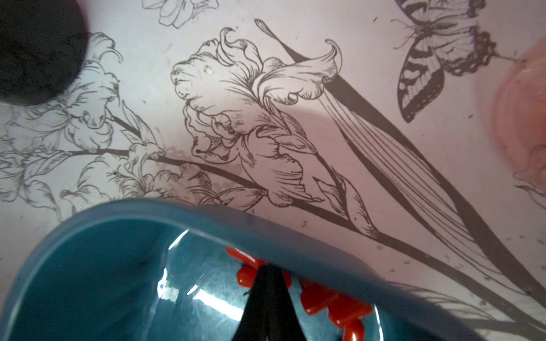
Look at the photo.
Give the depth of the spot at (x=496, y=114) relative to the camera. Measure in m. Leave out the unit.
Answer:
0.106
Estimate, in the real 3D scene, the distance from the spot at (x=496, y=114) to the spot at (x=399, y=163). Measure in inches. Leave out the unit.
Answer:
2.2
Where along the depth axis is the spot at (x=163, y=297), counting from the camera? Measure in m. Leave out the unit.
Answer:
0.119
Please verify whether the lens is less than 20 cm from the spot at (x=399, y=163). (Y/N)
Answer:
Y
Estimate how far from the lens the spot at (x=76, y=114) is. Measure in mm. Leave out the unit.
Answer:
138
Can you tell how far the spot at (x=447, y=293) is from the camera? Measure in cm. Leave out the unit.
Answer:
10.6
